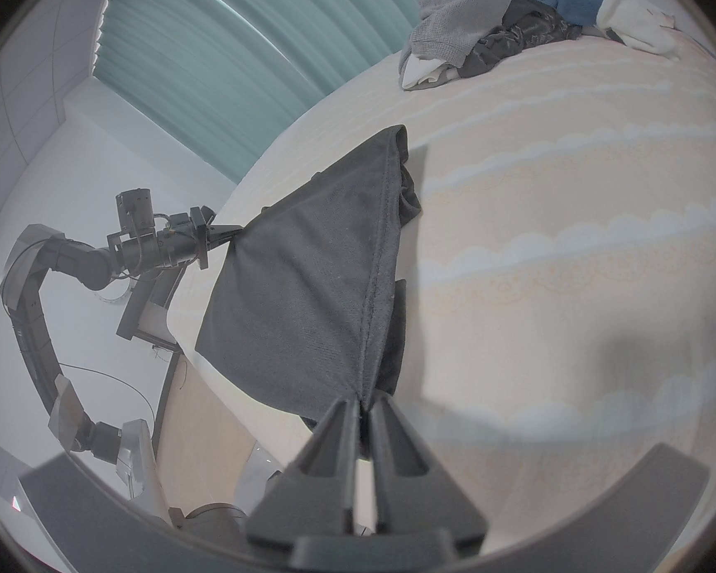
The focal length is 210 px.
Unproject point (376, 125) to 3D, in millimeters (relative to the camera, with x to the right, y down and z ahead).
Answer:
(27, -235, 269)

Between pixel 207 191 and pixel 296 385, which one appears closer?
pixel 296 385

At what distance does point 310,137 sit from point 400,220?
54.7cm

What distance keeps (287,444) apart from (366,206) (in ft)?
0.586

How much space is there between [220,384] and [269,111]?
2072mm

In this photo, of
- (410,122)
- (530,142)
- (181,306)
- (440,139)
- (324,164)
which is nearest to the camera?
(530,142)

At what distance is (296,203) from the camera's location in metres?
0.229

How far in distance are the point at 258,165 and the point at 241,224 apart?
709 millimetres

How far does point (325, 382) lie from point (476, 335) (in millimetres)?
83

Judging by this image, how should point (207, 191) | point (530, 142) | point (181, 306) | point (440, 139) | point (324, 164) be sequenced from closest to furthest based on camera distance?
point (530, 142), point (440, 139), point (324, 164), point (181, 306), point (207, 191)

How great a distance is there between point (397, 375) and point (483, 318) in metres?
0.048

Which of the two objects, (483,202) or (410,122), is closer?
(483,202)

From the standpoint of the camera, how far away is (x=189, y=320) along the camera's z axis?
0.442m

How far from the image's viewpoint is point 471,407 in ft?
0.245

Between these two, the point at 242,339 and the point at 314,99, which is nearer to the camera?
the point at 242,339

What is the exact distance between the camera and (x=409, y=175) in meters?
0.157

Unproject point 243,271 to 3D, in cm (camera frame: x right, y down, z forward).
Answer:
(-14.2, -1.8, 24.8)

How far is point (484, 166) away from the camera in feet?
0.409

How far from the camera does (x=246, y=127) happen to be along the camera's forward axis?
156.7cm

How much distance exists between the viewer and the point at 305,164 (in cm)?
38.7

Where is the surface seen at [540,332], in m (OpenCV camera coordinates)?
(0.074, 0.019, 0.070)

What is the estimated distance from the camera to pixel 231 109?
1391 millimetres

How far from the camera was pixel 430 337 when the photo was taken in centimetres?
10.0
